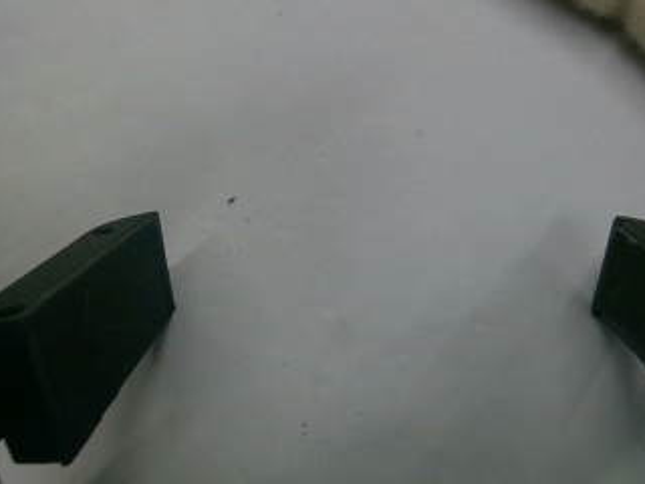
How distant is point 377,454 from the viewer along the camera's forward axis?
0.08 metres

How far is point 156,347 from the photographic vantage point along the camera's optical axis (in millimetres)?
94

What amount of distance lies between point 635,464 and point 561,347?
0.03 m

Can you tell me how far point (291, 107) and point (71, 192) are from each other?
0.06m

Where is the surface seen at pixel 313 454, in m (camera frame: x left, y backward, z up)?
(0.002, -0.084, -0.041)

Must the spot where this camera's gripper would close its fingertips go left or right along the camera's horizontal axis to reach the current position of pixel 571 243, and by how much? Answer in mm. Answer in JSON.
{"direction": "right", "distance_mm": 41}

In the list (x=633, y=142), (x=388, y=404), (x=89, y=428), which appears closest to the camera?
(x=89, y=428)

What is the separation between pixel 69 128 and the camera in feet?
0.39

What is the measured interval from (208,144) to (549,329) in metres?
0.09

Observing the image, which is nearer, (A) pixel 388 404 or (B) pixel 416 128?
(A) pixel 388 404

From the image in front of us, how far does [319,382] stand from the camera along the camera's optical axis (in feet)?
0.29

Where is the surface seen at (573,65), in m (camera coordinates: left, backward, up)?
(-0.073, -0.122, 0.052)

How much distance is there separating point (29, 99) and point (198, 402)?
0.10 metres

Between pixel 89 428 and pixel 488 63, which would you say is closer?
pixel 89 428

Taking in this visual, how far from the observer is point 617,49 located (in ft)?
0.41

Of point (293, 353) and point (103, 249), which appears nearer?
point (103, 249)

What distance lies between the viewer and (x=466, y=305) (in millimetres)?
94

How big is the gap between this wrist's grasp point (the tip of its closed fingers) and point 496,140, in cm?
4.0

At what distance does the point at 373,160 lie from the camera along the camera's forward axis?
4.35 inches

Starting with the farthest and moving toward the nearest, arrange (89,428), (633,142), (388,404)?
1. (633,142)
2. (388,404)
3. (89,428)

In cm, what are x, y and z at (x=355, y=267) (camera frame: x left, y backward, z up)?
(-0.8, -9.9, -0.6)

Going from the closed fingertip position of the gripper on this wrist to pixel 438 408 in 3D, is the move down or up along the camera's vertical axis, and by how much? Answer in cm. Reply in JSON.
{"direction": "down", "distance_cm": 3.1}

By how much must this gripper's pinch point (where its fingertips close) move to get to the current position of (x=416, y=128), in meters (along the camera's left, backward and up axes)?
(-0.007, -0.004, 0.032)

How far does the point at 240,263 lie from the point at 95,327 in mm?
38

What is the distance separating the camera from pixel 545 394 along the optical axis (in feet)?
0.28

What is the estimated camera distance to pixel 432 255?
9.9cm

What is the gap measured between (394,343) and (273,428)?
0.03m
